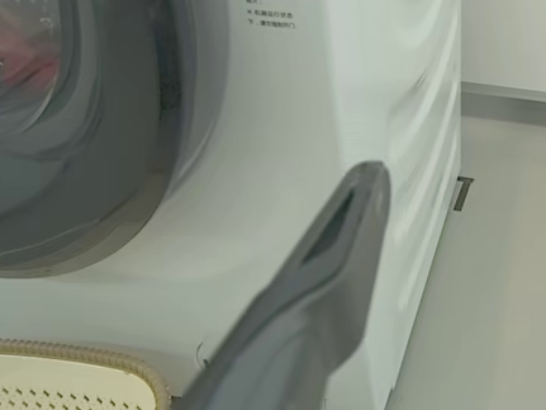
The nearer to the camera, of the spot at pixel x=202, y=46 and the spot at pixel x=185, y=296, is the spot at pixel x=202, y=46.
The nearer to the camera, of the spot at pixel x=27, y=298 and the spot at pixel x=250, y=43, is the spot at pixel x=250, y=43.
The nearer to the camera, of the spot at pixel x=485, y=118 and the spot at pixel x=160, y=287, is the spot at pixel x=160, y=287.
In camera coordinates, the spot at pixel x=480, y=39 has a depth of 89.6 cm.
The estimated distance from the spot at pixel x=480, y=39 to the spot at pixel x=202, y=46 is 62.1 cm.
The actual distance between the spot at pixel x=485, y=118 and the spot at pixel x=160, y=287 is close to 65.6 cm.
